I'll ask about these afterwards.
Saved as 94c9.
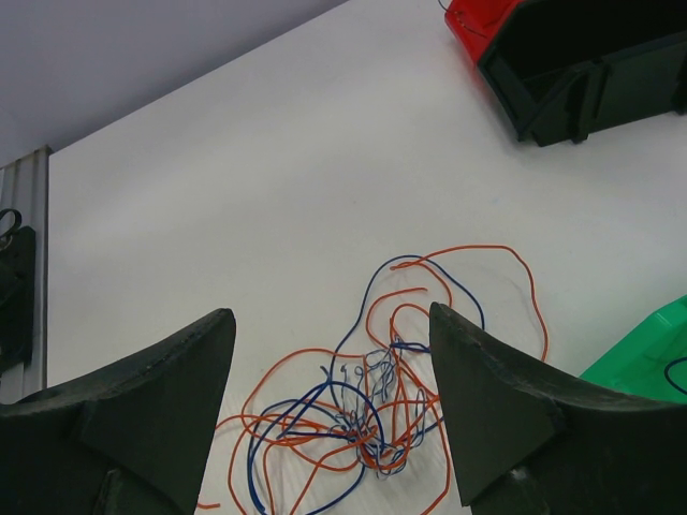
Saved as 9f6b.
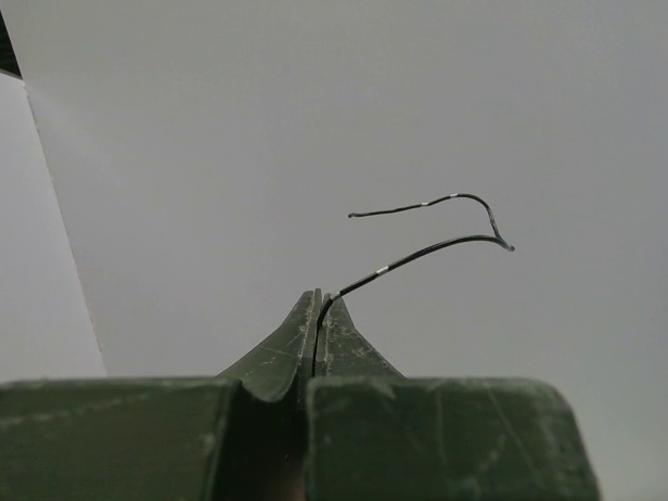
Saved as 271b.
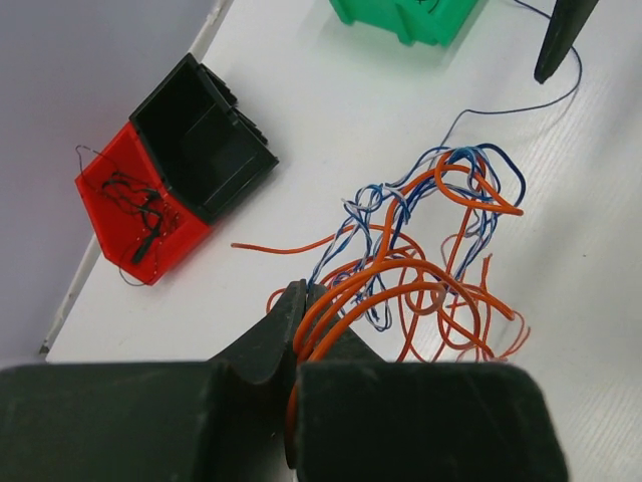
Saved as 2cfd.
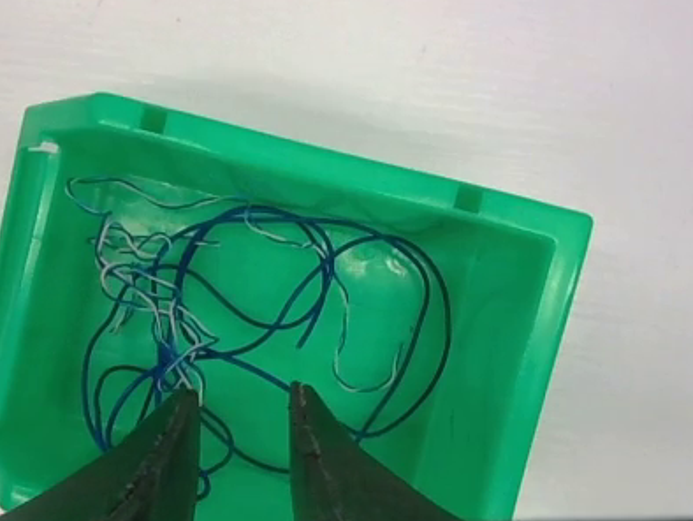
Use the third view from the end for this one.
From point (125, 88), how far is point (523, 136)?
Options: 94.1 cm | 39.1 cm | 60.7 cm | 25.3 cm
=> 39.1 cm
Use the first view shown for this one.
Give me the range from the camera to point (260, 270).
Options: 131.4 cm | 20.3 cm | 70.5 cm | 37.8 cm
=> 37.8 cm
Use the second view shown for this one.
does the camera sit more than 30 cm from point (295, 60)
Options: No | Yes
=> Yes
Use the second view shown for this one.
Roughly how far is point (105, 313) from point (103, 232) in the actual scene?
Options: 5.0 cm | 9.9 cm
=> 9.9 cm
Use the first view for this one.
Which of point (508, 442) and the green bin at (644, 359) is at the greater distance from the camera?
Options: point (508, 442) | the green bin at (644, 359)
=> the green bin at (644, 359)
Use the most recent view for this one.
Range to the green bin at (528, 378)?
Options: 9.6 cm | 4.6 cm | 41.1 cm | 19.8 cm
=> 19.8 cm
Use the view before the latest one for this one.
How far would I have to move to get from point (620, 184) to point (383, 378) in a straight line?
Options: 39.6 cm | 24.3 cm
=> 39.6 cm
